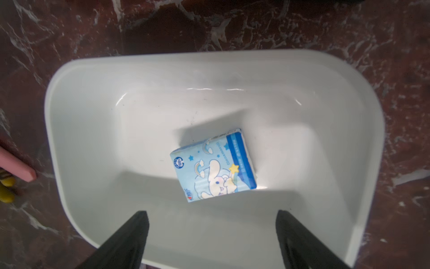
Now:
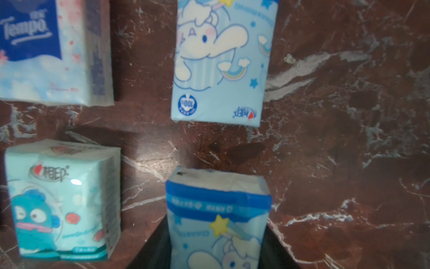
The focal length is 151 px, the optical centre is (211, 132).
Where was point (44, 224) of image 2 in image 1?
out of view
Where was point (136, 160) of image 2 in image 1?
out of view
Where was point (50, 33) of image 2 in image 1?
out of view
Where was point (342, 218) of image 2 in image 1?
out of view
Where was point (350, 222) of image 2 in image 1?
out of view
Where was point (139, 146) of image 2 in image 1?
out of view
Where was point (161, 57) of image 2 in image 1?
out of view
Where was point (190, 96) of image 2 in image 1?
out of view
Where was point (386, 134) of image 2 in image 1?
out of view
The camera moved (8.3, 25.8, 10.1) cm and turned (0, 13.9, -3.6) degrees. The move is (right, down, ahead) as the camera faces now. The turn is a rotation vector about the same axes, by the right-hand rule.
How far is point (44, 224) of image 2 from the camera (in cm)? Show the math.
Same point in image 1: out of view, so can't triangulate
Depth by eye ≈ 9.4 cm
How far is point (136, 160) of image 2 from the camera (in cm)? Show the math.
Same point in image 1: out of view, so can't triangulate
Depth by eye ≈ 11.9 cm
